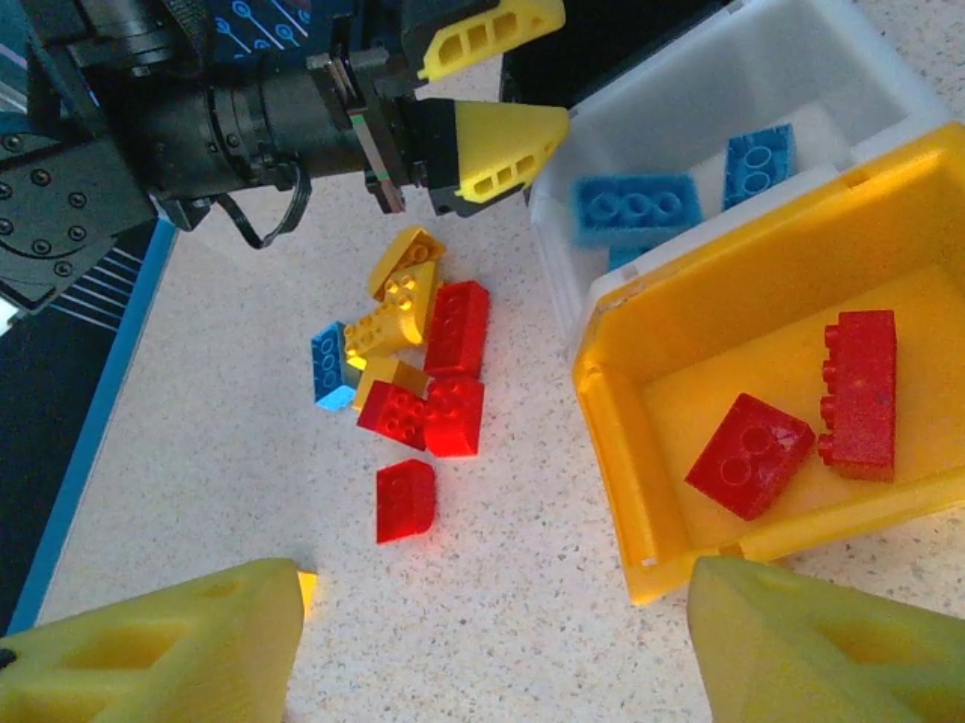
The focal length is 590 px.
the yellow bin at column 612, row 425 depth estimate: 10.8 inches
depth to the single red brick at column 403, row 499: 14.2 inches
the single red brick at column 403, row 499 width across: 1.5 inches
